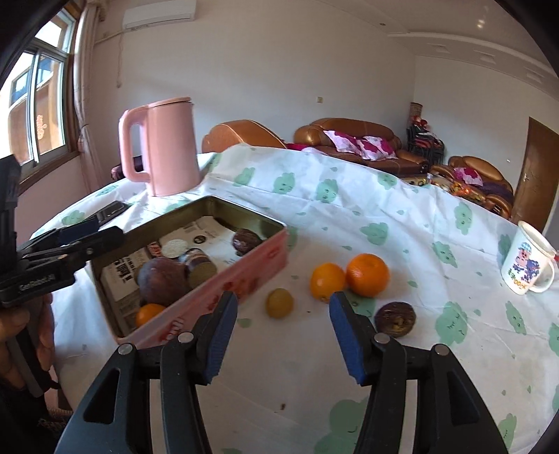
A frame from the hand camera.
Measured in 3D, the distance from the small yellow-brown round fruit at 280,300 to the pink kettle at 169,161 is 39.1cm.
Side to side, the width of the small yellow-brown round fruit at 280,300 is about 2.4cm.
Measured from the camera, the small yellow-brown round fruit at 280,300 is 18.3cm away.
